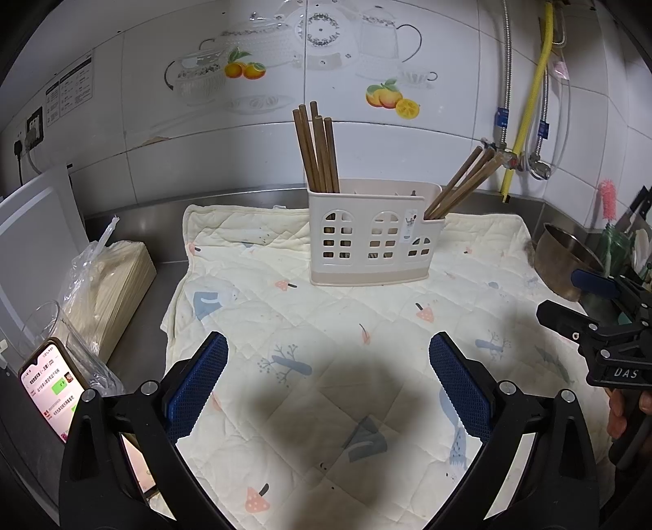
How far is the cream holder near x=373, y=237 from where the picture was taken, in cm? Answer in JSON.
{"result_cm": 32.7}
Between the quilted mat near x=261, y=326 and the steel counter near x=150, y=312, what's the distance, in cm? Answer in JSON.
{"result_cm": 19.3}
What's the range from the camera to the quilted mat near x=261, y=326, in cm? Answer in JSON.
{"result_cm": 29.9}
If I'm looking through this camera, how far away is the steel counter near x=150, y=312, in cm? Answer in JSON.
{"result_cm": 31.4}
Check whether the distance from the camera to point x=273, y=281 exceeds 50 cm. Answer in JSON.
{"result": false}
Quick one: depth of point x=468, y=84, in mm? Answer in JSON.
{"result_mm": 330}
